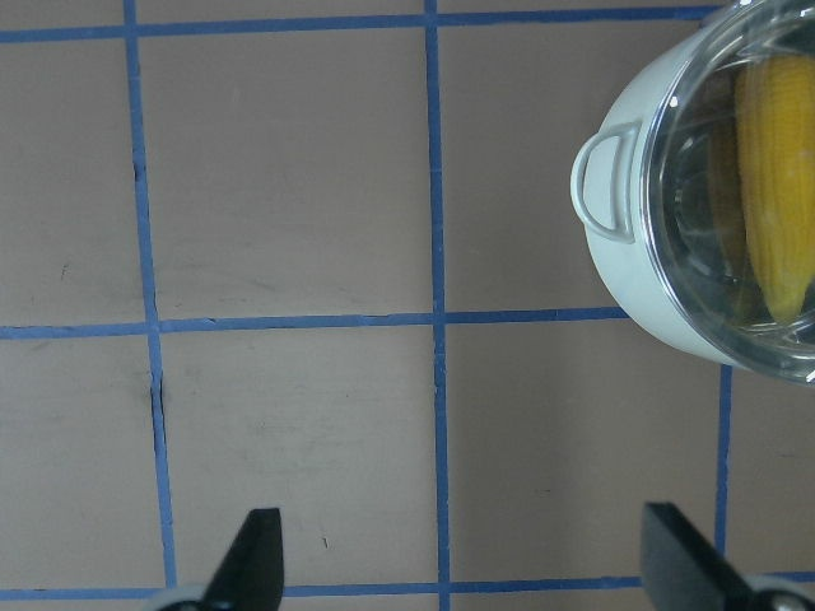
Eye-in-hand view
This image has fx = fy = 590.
gripper line to the pot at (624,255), vertical (wrist cam) = up 6.7 centimetres
the corn separation from fingertips = 35.7 centimetres
the pot along-axis offset from the fingertips = 24.6 centimetres
the pot lateral position vs fingertips = right 13.2 centimetres
